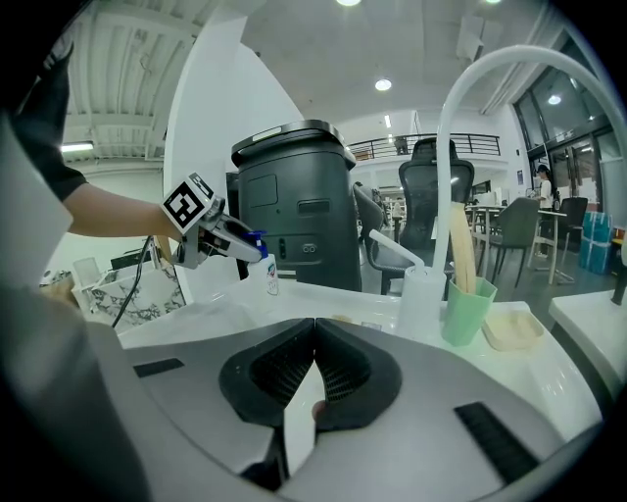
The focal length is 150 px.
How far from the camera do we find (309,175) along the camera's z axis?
0.538 m

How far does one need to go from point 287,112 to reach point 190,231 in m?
3.197

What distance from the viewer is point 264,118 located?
1734 millimetres

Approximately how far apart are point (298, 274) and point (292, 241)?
140 millimetres

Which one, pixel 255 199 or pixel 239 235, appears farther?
pixel 255 199

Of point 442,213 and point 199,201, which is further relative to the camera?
point 199,201

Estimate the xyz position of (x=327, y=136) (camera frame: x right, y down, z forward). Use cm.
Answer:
(4.9, -43.0, 50.7)

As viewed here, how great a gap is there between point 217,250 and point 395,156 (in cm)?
623.9

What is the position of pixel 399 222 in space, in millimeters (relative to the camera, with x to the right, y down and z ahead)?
(741, -208, 1198)

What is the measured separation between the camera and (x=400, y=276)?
2.018 feet

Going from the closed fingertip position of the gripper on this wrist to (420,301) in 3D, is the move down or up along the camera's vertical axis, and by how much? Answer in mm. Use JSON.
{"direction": "down", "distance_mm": 20}

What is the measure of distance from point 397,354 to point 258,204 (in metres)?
0.672

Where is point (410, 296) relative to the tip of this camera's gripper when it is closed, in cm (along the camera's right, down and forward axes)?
(13.5, 1.5, 6.6)

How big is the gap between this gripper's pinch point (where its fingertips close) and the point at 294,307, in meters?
0.226

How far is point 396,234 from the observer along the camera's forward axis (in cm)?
124.1

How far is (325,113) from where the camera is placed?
4631 mm

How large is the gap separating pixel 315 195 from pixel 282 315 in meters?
0.429

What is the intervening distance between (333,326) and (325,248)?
491 millimetres

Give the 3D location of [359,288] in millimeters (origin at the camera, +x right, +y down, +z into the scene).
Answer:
(215, 211, 694)

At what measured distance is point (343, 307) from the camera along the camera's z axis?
0.291 meters

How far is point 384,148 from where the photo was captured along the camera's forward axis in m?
4.794

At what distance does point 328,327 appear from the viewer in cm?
8.9

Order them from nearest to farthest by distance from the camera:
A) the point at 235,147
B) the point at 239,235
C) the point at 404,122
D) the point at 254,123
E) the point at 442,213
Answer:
the point at 442,213, the point at 239,235, the point at 235,147, the point at 254,123, the point at 404,122

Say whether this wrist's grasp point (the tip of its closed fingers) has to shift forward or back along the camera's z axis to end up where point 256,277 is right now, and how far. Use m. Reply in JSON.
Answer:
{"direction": "forward", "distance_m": 0.165}

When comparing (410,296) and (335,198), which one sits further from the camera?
(335,198)

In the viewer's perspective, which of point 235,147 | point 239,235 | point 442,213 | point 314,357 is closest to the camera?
point 314,357

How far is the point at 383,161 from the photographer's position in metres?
4.761
